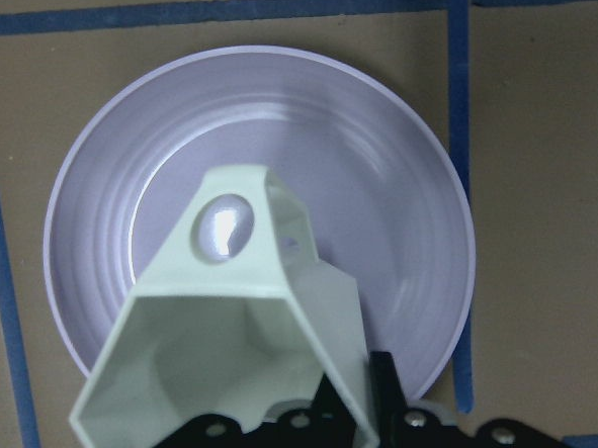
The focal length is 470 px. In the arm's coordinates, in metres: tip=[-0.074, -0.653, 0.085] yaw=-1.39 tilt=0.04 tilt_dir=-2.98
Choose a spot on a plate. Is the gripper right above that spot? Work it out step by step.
Plate: pixel (376, 182)
Spot straight below the gripper: (348, 293)
Gap right in the picture ≈ 0.014 m
Gap up in the picture ≈ 0.058 m
Picture right, in the arm's axes = (cos(yaw), sin(yaw)) = (cos(-1.39), sin(-1.39)) = (0.180, -0.984)
Picture up, in the arm's axes = (-sin(yaw), cos(yaw)) = (0.984, 0.180)
Move = gap right × picture right + gap up × picture up = 0.014 × (0.180, -0.984) + 0.058 × (0.984, 0.180) = (0.060, -0.003) m
New position = tip + move = (-0.074, -0.653) + (0.060, -0.003) = (-0.014, -0.656) m
Length of the move = √(0.060² + (-0.003)²) = 0.060 m
Lined up (within 0.02 m)? 0.060 ≥ 0.02, so no
